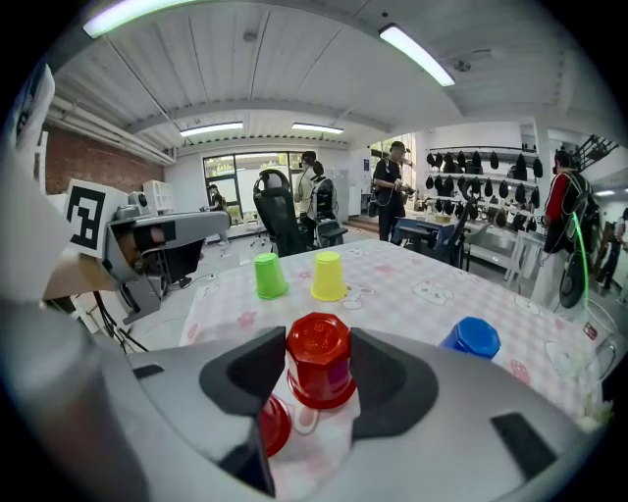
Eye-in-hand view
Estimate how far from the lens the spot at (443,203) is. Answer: That's 2.110m.
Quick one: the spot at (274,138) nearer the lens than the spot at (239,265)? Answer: No
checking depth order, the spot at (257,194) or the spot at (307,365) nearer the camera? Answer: The closer one is the spot at (307,365).
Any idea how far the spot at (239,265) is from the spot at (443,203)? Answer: I'd say 3.769m.
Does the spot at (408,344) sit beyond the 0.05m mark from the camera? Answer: Yes
